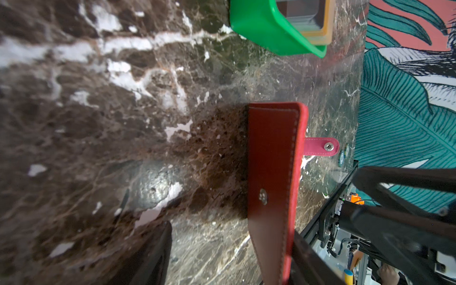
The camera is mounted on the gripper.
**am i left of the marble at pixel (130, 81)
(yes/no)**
No

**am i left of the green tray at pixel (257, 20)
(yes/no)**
Yes

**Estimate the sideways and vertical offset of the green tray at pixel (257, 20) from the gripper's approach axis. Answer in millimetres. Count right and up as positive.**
[23, 104]

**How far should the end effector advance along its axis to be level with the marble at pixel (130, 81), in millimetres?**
22

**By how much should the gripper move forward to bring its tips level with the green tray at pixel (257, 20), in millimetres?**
57

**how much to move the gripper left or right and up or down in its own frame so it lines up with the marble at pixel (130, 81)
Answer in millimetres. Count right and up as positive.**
[-45, 75]

